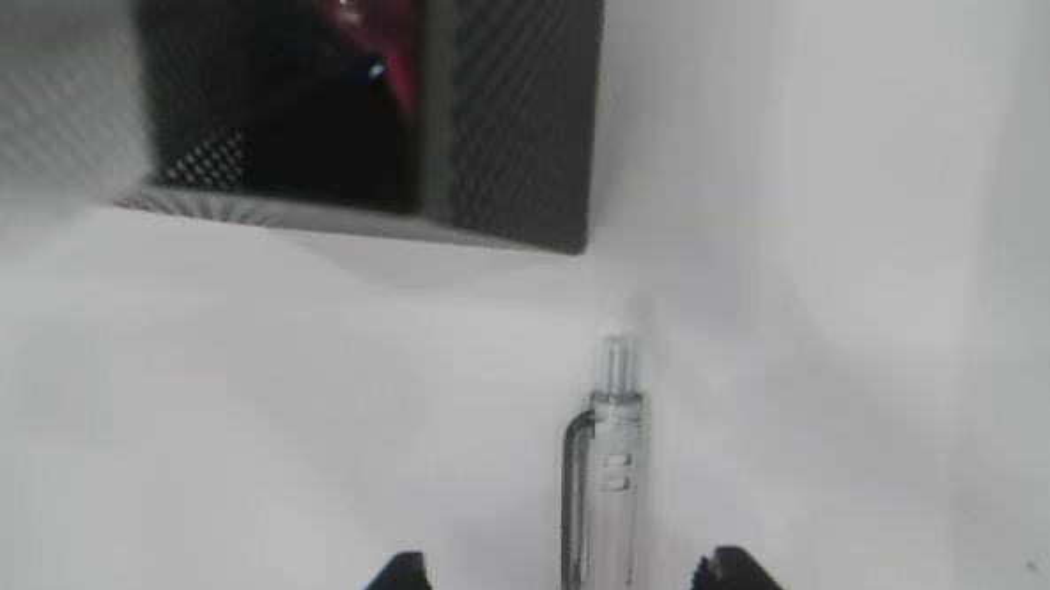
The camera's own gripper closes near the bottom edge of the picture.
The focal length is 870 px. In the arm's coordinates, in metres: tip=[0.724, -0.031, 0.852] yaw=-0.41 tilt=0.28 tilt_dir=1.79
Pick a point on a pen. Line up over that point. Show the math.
Pen: at (604, 452)
Spot straight below the gripper: (602, 461)
Offset right in the picture ≈ 0.000 m
Offset up in the picture ≈ 0.002 m
Picture right, in the arm's axes = (cos(yaw), sin(yaw)) = (cos(-0.41), sin(-0.41)) = (0.917, -0.399)
Picture up, in the arm's axes = (-sin(yaw), cos(yaw)) = (0.399, 0.917)
Move = offset right * picture right + offset up * picture up = 0.000 * (0.917, -0.399) + 0.002 * (0.399, 0.917) = (0.001, 0.002) m
Goal = tip + move = (0.724, -0.031) + (0.001, 0.002) = (0.725, -0.029) m
Length of the move = sqrt(0.001^2 + 0.002^2) = 0.002 m
Lined up already (within 0.02 m)? 0.002 < 0.02, so yes
